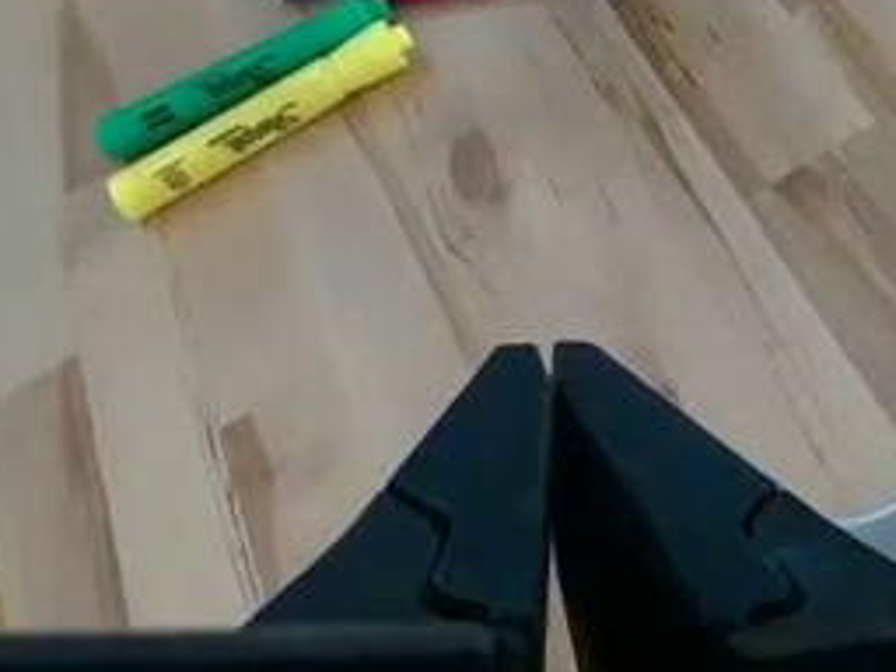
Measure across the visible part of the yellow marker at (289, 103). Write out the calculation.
Physical size: about 12.1 cm
Endpoints: (118, 203), (409, 34)
Apparent size = sqrt((409 - 118)^2 + (203 - 34)^2) = 337 px
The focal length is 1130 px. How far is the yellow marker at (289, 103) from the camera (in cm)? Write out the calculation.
Depth = focal length * physical size / apparent size = 1130 * 12.1 / 337 = 40.6 cm
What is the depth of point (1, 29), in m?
0.51
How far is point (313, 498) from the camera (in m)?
0.34
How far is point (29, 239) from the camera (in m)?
0.44
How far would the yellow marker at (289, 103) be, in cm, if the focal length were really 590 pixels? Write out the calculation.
Depth = focal length * physical size / apparent size = 590 * 12.1 / 337 = 21.2 cm
